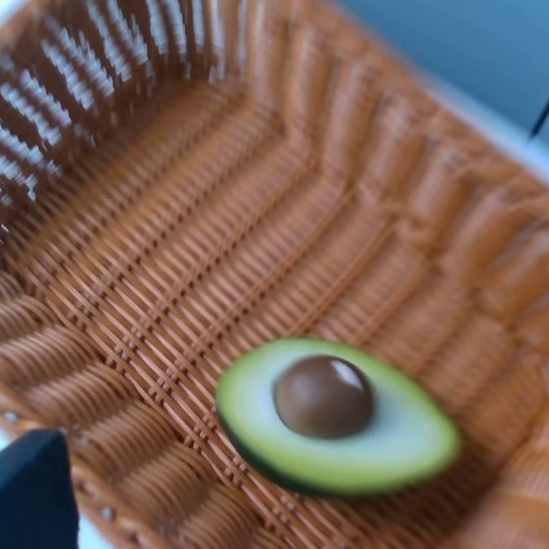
Taken left-right from the claw, the basket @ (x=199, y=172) is located 3 inches to the left.
The Euclidean distance from the gripper fingertips to the avocado is 6 inches.
The forward distance from the fingertips along the gripper's axis to the basket is 9 inches.
